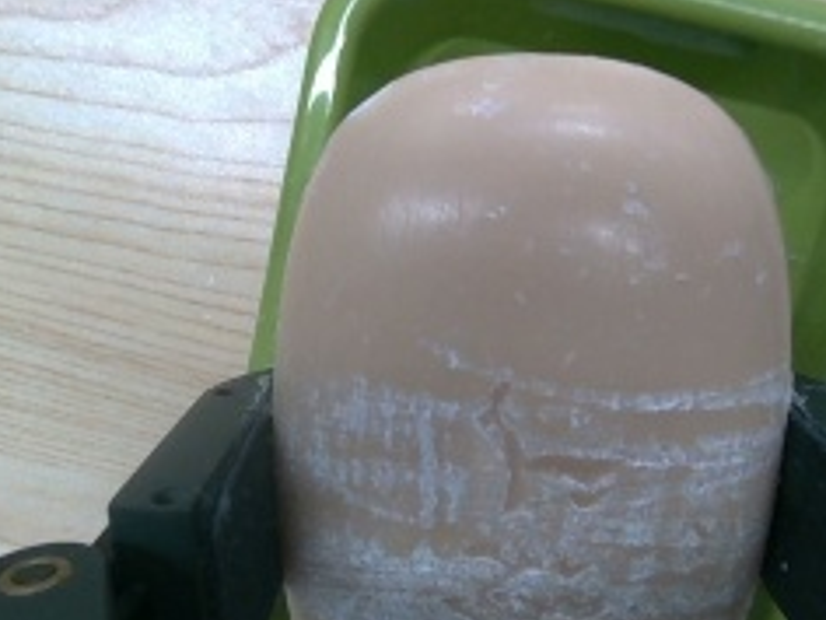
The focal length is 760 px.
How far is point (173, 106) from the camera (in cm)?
14.1
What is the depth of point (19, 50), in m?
0.143
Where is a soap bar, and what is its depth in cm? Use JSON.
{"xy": [537, 366], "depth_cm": 6.9}
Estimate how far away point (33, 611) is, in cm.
6.1
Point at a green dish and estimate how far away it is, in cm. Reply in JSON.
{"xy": [820, 75], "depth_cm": 11.0}
